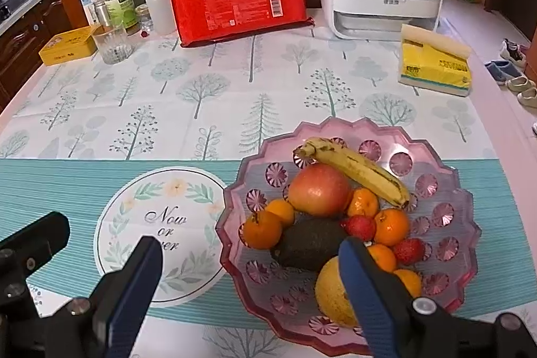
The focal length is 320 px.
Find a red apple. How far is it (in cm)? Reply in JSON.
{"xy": [320, 189], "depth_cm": 32.8}
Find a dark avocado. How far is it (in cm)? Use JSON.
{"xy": [311, 241], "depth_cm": 30.6}
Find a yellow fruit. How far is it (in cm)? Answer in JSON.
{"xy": [332, 299], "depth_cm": 24.5}
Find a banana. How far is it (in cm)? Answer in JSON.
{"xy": [326, 151], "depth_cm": 34.6}
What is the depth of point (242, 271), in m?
0.286
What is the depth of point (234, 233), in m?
0.313
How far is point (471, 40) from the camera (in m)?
1.910
